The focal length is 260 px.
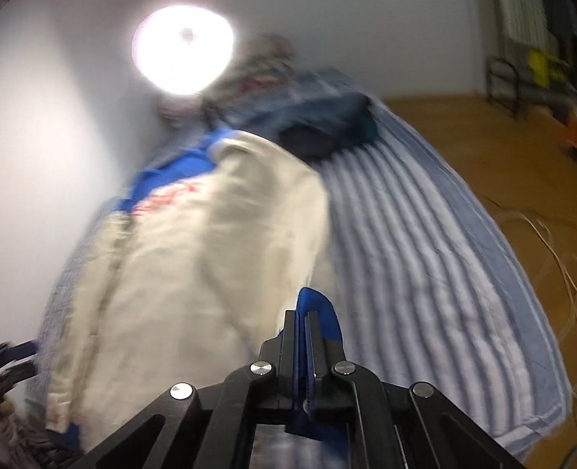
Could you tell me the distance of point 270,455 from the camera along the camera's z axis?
16.0 cm

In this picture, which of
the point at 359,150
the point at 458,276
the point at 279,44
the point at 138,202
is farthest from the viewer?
the point at 279,44

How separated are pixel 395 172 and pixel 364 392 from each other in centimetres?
35.1

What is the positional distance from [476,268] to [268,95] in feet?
3.389

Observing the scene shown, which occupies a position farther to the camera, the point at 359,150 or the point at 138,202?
the point at 138,202

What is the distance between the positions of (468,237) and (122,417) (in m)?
0.471

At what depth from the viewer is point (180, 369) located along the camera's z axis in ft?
0.757

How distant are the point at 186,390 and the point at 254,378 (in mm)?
22

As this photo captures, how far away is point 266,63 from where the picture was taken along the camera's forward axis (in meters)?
1.039

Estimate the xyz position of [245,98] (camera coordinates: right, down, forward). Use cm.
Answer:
(-20.3, -63.8, 106.5)

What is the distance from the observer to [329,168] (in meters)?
0.409

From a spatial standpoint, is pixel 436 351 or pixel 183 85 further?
pixel 183 85

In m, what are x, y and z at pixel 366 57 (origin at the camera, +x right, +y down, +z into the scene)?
(0.493, -1.158, 1.303)

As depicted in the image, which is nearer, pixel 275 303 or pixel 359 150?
pixel 275 303

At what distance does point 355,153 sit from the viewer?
41.8 centimetres

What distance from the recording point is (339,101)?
0.443 meters

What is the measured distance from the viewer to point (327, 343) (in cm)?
9.1

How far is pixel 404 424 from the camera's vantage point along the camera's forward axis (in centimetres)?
5.6

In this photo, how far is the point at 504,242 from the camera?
0.220 metres

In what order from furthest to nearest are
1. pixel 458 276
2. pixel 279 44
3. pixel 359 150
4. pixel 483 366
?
pixel 279 44
pixel 359 150
pixel 458 276
pixel 483 366

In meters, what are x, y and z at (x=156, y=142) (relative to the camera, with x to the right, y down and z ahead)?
(-0.671, -0.478, 1.115)

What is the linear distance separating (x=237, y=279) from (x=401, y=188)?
0.249 metres

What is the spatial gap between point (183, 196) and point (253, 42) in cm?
101.7
